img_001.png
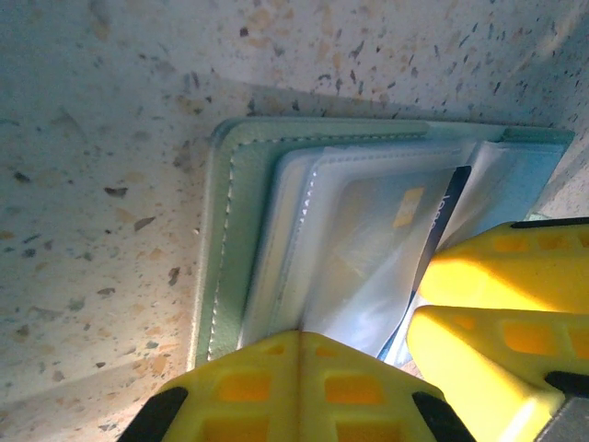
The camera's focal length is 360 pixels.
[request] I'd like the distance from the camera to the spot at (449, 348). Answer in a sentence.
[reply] The estimated depth of the spot at (449, 348) from the camera is 9.1 centimeters.
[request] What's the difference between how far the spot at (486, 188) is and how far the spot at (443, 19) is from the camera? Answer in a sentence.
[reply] The camera's distance to the spot at (486, 188) is greater than its distance to the spot at (443, 19) by 4.3 centimeters.
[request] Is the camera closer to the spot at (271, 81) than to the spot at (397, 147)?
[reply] Yes.
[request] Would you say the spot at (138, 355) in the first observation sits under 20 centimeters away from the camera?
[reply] Yes.
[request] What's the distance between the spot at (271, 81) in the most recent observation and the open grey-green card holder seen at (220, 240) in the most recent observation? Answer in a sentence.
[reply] The estimated distance from the open grey-green card holder seen at (220, 240) in the most recent observation to the spot at (271, 81) in the most recent observation is 3.1 centimeters.
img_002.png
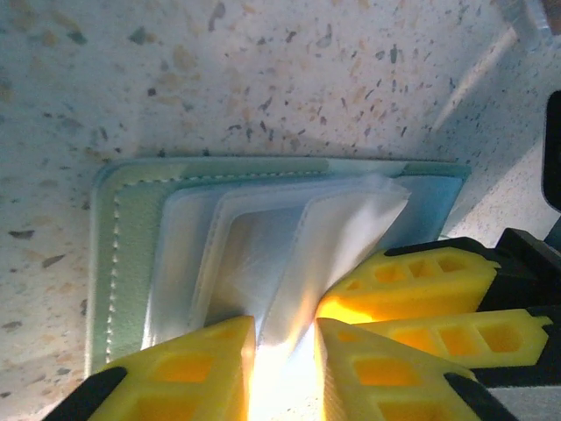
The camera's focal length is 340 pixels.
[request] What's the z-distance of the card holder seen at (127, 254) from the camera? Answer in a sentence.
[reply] The camera is separated from the card holder seen at (127, 254) by 6.7 centimeters.
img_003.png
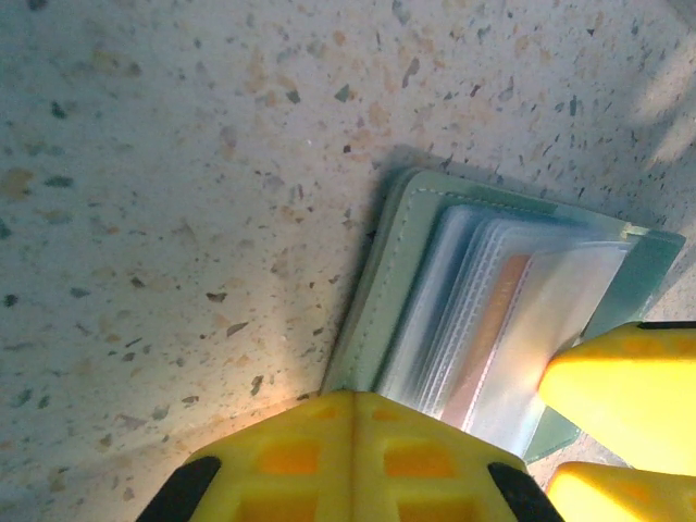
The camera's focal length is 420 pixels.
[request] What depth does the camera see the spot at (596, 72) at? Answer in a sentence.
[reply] From where the picture was taken, the spot at (596, 72) is about 10.3 centimeters away.
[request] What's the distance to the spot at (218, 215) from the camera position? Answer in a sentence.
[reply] From the look of it, the spot at (218, 215) is 6.2 centimeters from the camera.
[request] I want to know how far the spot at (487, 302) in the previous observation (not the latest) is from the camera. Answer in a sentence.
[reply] From the lens, the spot at (487, 302) in the previous observation (not the latest) is about 12.1 centimeters away.
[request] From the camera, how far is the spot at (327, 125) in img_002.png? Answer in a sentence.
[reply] The spot at (327, 125) in img_002.png sits 9.0 centimeters from the camera.
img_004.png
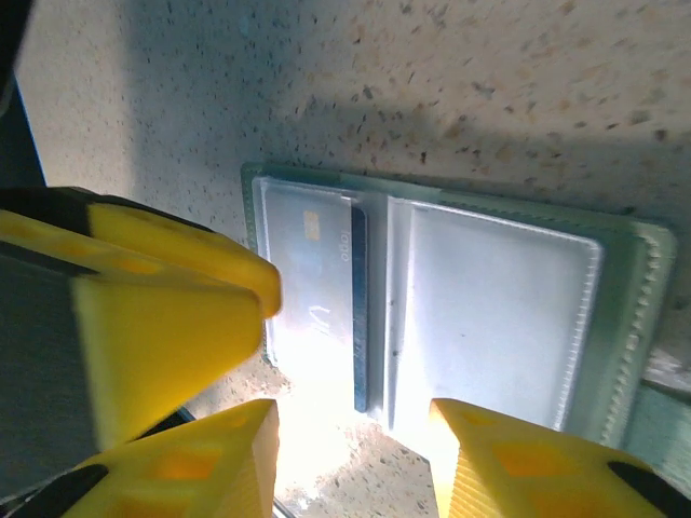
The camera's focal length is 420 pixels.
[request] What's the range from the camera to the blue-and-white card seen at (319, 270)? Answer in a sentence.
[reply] From the look of it, the blue-and-white card seen at (319, 270) is 16.6 centimeters from the camera.
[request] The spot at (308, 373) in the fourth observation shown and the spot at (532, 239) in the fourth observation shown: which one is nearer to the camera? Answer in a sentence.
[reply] The nearer to the camera, of the spot at (308, 373) in the fourth observation shown and the spot at (532, 239) in the fourth observation shown, is the spot at (532, 239) in the fourth observation shown.
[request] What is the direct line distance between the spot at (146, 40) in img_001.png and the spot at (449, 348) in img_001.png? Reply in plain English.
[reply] Straight-line distance, the spot at (146, 40) in img_001.png to the spot at (449, 348) in img_001.png: 9.3 centimeters.
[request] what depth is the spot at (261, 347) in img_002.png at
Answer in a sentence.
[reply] The camera sees the spot at (261, 347) in img_002.png at a depth of 10.7 centimeters.
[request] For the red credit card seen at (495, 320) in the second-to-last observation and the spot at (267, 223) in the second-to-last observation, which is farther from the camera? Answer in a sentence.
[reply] In terms of distance to the camera, between the red credit card seen at (495, 320) in the second-to-last observation and the spot at (267, 223) in the second-to-last observation the larger belongs to the red credit card seen at (495, 320) in the second-to-last observation.
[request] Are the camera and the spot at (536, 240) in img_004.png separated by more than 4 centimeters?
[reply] Yes.
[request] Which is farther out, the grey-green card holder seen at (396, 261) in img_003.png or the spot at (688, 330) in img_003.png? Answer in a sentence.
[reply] Comparing how far the grey-green card holder seen at (396, 261) in img_003.png and the spot at (688, 330) in img_003.png are from the camera, the farther is the spot at (688, 330) in img_003.png.
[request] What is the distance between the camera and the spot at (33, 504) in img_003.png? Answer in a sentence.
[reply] Measured from the camera, the spot at (33, 504) in img_003.png is 6.3 centimeters away.
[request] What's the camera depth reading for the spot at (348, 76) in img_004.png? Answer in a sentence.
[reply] The camera sees the spot at (348, 76) in img_004.png at a depth of 14.1 centimeters.
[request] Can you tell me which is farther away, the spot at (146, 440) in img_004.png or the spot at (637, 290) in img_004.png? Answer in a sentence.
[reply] Of the spot at (146, 440) in img_004.png and the spot at (637, 290) in img_004.png, the more distant from the viewpoint is the spot at (637, 290) in img_004.png.
